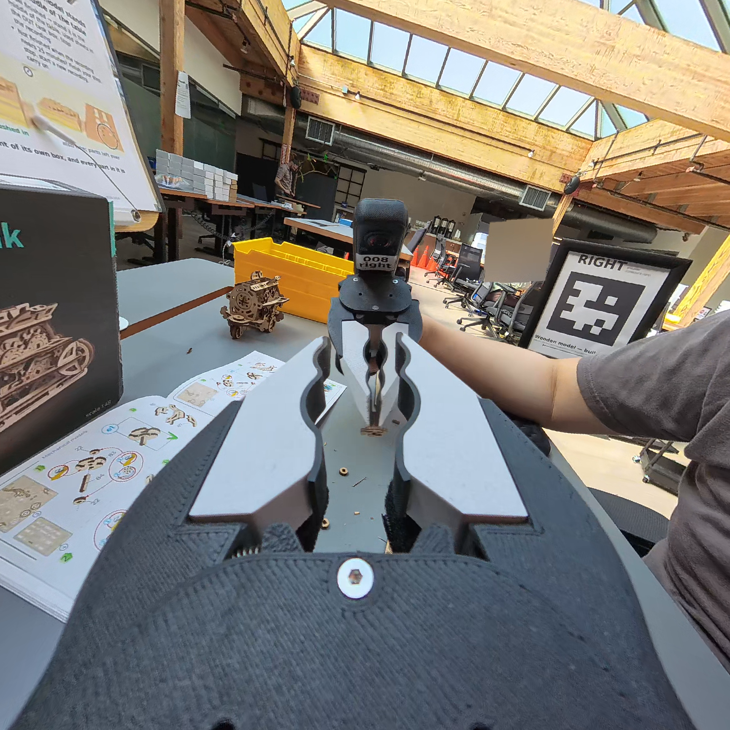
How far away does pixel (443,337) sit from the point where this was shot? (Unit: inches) 15.9 inches
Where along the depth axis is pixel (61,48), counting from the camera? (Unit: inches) 11.1 inches
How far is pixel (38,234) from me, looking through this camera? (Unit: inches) 6.8 inches
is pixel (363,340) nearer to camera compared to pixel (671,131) yes
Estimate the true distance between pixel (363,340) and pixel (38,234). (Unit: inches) 8.6 inches
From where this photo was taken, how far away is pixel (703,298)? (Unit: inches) 140.2 inches
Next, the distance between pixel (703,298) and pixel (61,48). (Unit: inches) 211.3 inches
